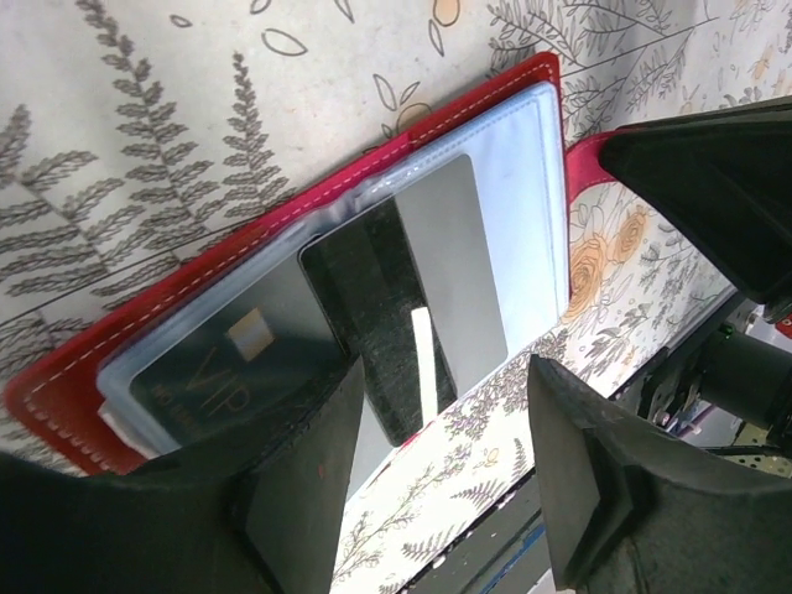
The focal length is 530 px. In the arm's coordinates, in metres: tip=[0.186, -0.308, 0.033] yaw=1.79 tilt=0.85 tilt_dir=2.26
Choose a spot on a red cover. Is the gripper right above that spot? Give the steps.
Red cover: pixel (51, 396)
Where the gripper would land: (406, 345)
Offset right in the picture ≈ -0.082 m
Offset up in the picture ≈ 0.027 m, ignoring height (the point only appears below the landing spot because of the viewpoint)
Picture right, in the arm's axes = (cos(yaw), sin(yaw)) = (cos(1.79), sin(1.79)) = (-0.217, 0.976)
Picture up, in the arm's axes = (-sin(yaw), cos(yaw)) = (-0.976, -0.217)
Move = offset right × picture right + offset up × picture up = -0.082 × (-0.217, 0.976) + 0.027 × (-0.976, -0.217) = (-0.009, -0.086) m
Target = tip + move = (0.186, -0.308) + (-0.009, -0.086) = (0.177, -0.394) m
Distance to move = √((-0.009)² + (-0.086)²) = 0.086 m
Lined up (within 0.02 m)? 0.086 ≥ 0.02, so no
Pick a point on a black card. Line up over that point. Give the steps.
Black card: pixel (248, 358)
Where the gripper would land: (406, 345)
Offset right in the picture ≈ -0.046 m
Offset up in the picture ≈ 0.018 m, ignoring height (the point only appears below the landing spot because of the viewpoint)
Picture right, in the arm's axes = (cos(yaw), sin(yaw)) = (cos(1.79), sin(1.79)) = (-0.217, 0.976)
Picture up, in the arm's axes = (-sin(yaw), cos(yaw)) = (-0.976, -0.217)
Move = offset right × picture right + offset up × picture up = -0.046 × (-0.217, 0.976) + 0.018 × (-0.976, -0.217) = (-0.008, -0.049) m
Target = tip + move = (0.186, -0.308) + (-0.008, -0.049) = (0.178, -0.357) m
Distance to move = √((-0.008)² + (-0.049)²) = 0.050 m
Lined up before the move (within 0.02 m)? 0.050 ≥ 0.02, so no
